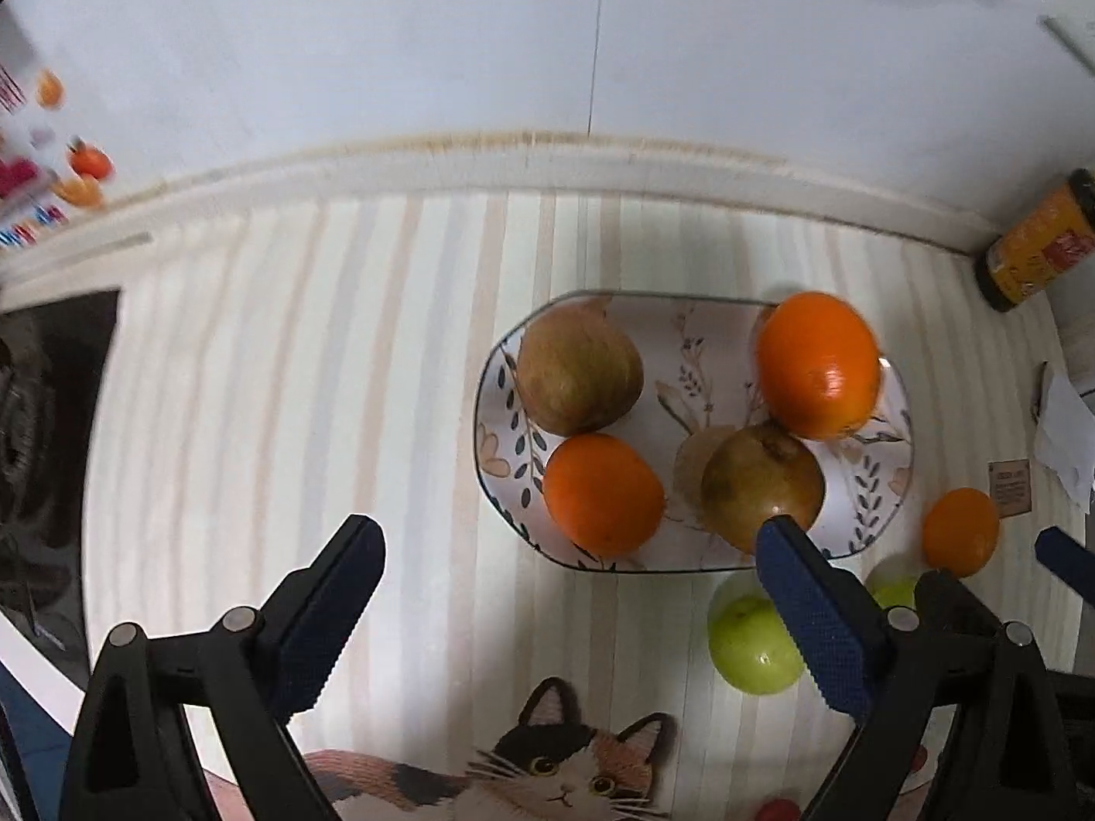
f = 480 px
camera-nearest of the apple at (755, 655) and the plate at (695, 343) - The apple
